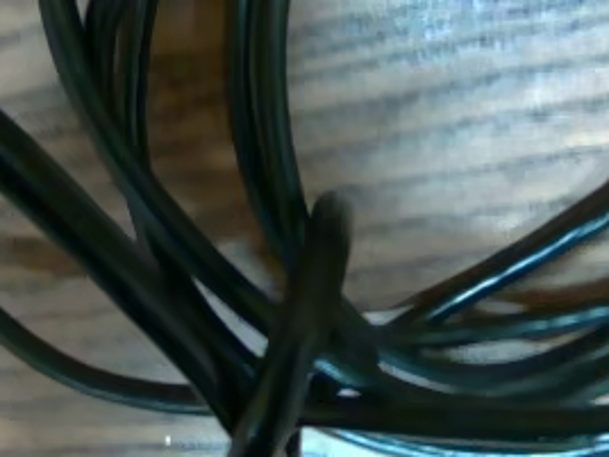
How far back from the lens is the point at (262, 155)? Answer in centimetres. 12.4 cm
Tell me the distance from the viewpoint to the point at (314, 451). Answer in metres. 0.144 m
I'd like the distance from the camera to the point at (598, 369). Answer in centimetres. 13.4 cm
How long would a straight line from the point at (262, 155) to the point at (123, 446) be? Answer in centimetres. 6.5 cm
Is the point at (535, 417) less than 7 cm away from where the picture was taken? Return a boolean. False
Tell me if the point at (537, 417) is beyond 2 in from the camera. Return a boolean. True
